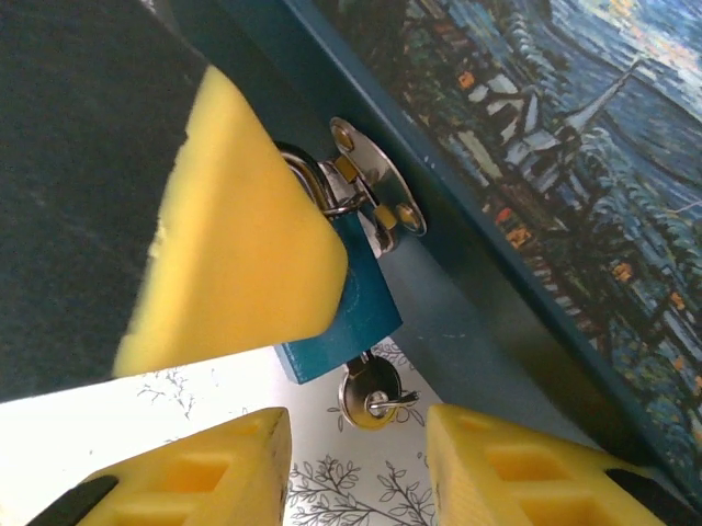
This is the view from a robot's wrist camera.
Compute the depth of the point at (x=248, y=369) in camera coordinates. (in cm) No need to be exact. Say it as you would aloud.
thirteen centimetres
Quick one: how much further out is the point at (x=347, y=482) than the point at (x=92, y=254), in cm? No need to be exact. Say it as you would aloud.
nine centimetres
Find the distance between the point at (x=166, y=390) and the camera. (in cm) No need to be exact. Say it as you would aloud.
thirteen centimetres
What depth would a depth sensor at the camera report for the point at (x=307, y=32), in cm? No need to be exact. Say it as you would aloud.
six centimetres
What distance separates the point at (x=426, y=396) from the camera, in cm? No need to be exact. Say it as you would aloud.
fourteen centimetres
